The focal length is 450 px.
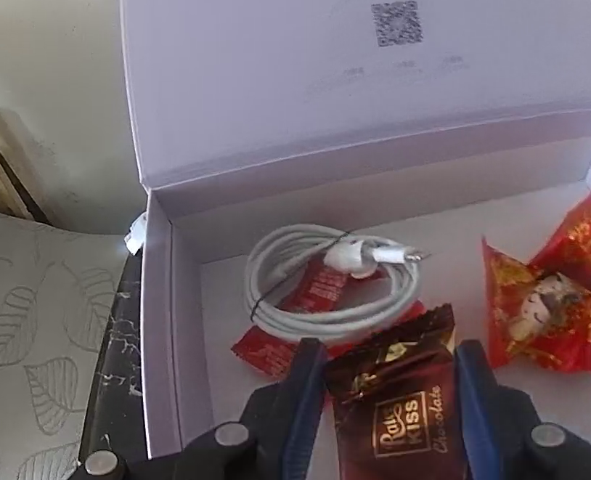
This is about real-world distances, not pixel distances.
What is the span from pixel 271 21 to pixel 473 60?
84 mm

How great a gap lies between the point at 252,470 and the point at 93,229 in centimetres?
78.5

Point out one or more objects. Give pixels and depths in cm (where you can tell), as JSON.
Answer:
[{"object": "brown chocolate", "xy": [398, 423], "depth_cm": 10.7}, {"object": "coiled white cable", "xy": [332, 285]}]

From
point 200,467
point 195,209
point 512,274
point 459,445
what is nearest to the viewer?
point 200,467

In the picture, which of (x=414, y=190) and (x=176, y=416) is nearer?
(x=176, y=416)

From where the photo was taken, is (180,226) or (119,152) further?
(119,152)

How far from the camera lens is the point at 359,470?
0.10 metres

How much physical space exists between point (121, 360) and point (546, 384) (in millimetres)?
190

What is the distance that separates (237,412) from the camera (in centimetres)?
17.2

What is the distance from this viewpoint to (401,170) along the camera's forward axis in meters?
0.19

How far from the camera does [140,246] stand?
0.737 feet

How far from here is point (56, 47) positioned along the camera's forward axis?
0.47 metres

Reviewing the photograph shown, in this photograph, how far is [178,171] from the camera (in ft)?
0.56

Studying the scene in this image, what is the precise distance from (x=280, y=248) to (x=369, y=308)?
0.06 meters

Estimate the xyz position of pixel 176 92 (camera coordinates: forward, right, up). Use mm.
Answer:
(166, -49, 57)

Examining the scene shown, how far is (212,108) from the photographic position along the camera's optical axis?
6.59 inches

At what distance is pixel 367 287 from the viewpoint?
0.600 ft

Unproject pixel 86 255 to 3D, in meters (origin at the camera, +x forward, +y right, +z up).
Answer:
(0.611, -0.314, -0.024)
